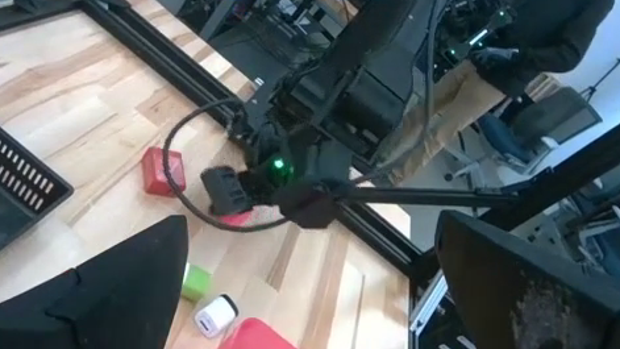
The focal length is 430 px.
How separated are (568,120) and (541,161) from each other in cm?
40.7

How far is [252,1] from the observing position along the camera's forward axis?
2.691m

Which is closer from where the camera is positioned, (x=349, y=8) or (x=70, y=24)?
(x=70, y=24)

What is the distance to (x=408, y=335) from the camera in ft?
2.278

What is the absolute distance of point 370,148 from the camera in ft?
1.453

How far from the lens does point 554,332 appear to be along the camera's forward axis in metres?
0.072

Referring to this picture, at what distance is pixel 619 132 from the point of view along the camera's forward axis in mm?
587

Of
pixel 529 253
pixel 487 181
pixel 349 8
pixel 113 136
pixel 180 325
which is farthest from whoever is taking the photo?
pixel 487 181

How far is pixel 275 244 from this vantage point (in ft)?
2.026

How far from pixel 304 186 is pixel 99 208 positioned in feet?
0.782

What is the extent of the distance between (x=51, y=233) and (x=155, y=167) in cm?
14.5

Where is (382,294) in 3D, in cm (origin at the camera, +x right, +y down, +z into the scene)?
(11.6, 19.5, 71.4)

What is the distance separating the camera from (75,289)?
0.210ft

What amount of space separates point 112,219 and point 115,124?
0.152m

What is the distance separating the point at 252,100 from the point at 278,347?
467 mm

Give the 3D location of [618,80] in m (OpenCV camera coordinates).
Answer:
(3.120, -0.955, 4.498)

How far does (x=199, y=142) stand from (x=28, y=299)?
0.599m

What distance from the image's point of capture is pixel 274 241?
617 mm

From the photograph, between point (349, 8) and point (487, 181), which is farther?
point (487, 181)

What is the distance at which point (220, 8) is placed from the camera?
2175 millimetres

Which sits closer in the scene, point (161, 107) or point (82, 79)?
point (82, 79)

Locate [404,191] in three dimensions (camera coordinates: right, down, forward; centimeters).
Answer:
(15.3, 2.7, 71.3)

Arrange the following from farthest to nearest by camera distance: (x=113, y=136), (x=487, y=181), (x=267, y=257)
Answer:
1. (x=487, y=181)
2. (x=267, y=257)
3. (x=113, y=136)
